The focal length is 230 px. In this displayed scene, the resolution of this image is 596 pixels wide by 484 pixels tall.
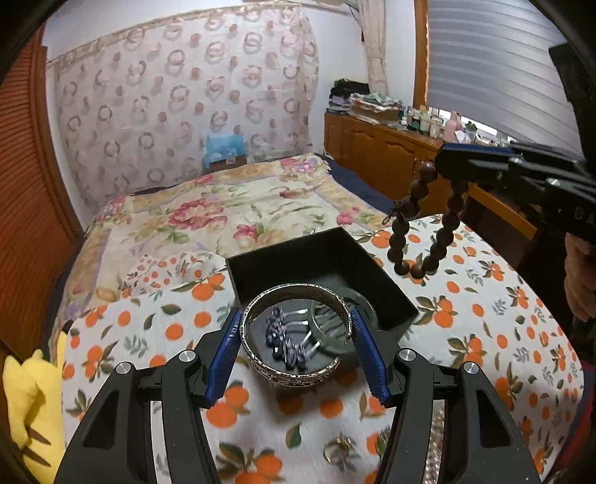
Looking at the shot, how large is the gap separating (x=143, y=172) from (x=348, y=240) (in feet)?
6.48

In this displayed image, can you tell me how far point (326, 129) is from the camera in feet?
6.60

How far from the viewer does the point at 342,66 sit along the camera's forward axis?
1.61 meters

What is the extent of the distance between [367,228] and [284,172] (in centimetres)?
63.8

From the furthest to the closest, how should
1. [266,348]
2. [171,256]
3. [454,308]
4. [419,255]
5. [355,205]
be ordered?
[355,205] → [171,256] → [419,255] → [454,308] → [266,348]

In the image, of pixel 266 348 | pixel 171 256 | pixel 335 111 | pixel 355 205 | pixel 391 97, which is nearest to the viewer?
pixel 266 348

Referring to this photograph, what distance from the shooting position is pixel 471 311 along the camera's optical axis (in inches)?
8.68

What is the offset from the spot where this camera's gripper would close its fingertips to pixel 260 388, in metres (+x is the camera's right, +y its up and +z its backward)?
(-0.032, -0.081, -0.040)

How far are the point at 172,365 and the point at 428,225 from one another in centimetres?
40.6

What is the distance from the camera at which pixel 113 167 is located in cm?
134.5

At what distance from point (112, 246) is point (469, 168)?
1.06 metres

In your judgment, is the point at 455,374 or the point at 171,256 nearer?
the point at 455,374

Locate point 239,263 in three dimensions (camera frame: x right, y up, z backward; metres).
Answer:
(-0.055, -0.009, -0.212)

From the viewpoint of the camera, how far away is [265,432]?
0.14 meters

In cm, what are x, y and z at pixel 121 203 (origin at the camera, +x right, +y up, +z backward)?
(-95.6, 27.0, -95.4)

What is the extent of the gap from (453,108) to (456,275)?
1.74 meters

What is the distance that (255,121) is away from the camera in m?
1.71

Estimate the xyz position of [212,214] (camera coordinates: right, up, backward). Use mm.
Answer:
(-360, 166, -914)

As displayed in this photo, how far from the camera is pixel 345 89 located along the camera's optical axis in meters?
1.60

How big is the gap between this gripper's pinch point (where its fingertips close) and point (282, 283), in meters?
0.12

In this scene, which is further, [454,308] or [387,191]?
[387,191]

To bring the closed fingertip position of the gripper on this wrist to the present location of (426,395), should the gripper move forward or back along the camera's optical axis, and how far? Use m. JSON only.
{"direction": "back", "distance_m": 0.077}

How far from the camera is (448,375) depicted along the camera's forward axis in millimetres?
64

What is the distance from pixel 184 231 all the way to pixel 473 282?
2.974 ft

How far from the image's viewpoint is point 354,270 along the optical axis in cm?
23.8

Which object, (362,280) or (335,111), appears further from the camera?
(335,111)

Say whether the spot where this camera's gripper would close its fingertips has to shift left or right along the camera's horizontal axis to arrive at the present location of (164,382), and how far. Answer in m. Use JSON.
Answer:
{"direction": "left", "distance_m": 0.044}
